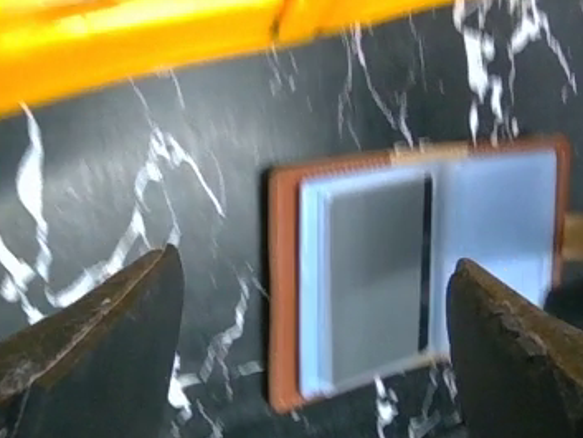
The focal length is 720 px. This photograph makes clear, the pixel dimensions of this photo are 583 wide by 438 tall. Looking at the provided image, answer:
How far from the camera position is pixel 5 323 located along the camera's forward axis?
9.79 inches

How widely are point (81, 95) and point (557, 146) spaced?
0.721ft

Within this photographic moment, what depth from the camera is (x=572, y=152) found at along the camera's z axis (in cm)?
36.0

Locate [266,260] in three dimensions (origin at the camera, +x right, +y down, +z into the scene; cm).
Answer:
(-1.0, 1.6, 29.1)

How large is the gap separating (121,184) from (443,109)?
0.476 ft

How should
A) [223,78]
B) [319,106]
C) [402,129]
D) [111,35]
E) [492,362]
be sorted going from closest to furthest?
[492,362]
[111,35]
[223,78]
[319,106]
[402,129]

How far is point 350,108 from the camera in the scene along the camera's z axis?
291 millimetres

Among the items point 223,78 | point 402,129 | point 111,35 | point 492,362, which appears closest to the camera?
point 492,362

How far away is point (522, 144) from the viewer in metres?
0.329

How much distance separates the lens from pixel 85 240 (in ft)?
0.833

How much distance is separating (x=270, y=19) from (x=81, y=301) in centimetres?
13.7

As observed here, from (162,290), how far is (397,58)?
195mm

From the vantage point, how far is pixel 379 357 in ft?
1.049

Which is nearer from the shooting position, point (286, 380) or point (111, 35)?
point (111, 35)

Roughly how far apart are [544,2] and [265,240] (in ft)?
0.570

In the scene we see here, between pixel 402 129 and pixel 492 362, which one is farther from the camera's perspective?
pixel 402 129

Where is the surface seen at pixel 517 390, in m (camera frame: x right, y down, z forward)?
(0.029, 0.022, 0.091)

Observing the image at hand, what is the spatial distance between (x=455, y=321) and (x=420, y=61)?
0.627 ft

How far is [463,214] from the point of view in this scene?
0.319m

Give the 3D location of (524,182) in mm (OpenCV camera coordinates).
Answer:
(109, -17, 330)

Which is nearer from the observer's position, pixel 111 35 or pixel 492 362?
pixel 492 362

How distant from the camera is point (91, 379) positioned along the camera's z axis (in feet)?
0.303

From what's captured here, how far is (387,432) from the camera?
349 millimetres
